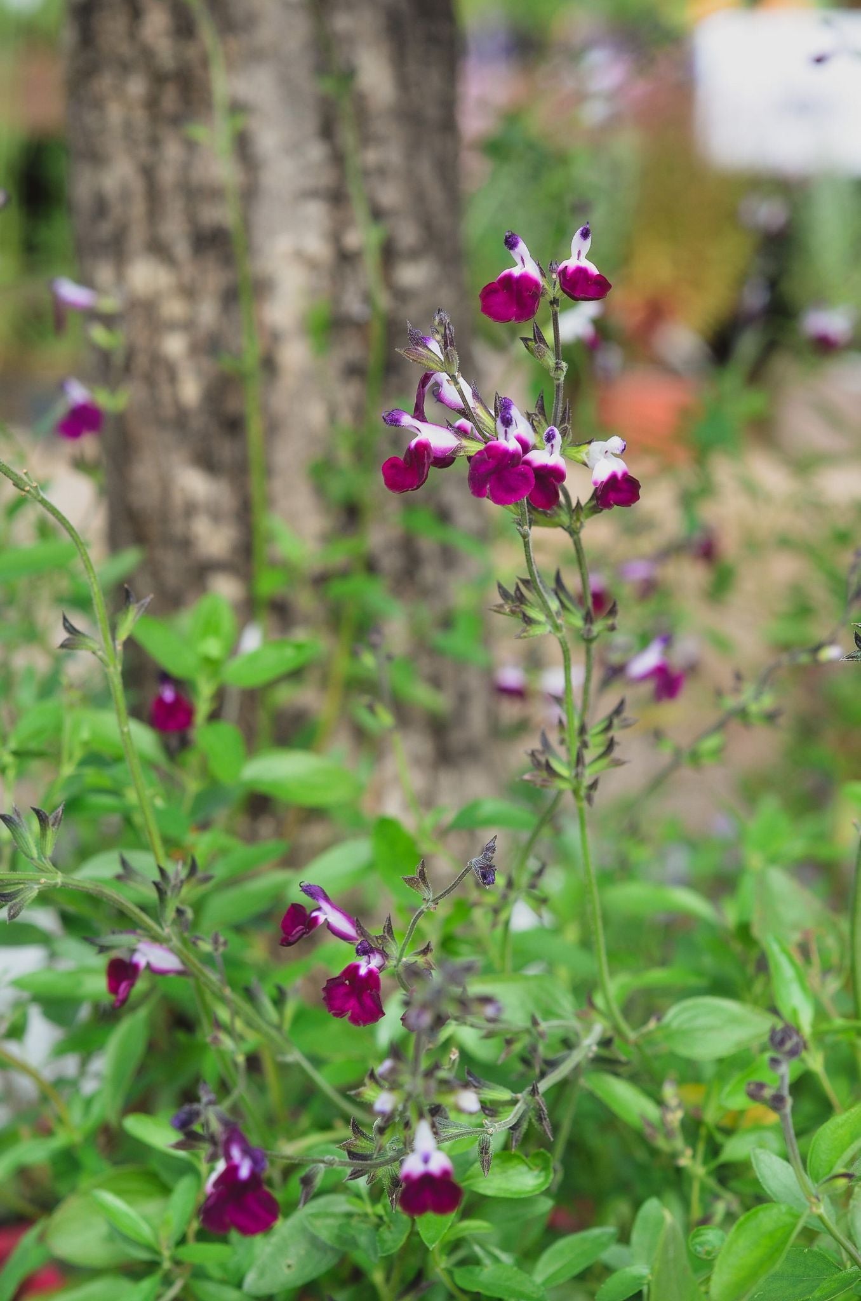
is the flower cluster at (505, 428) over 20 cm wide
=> No.
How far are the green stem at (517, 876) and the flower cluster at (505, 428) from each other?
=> roughly 16.9 cm
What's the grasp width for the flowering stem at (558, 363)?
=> Around 0.2 cm across.
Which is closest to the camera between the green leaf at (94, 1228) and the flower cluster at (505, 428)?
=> It's the flower cluster.
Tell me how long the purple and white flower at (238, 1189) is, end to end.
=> I'd say 3.1 cm.
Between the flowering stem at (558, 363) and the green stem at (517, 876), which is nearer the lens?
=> The flowering stem is the nearer one.
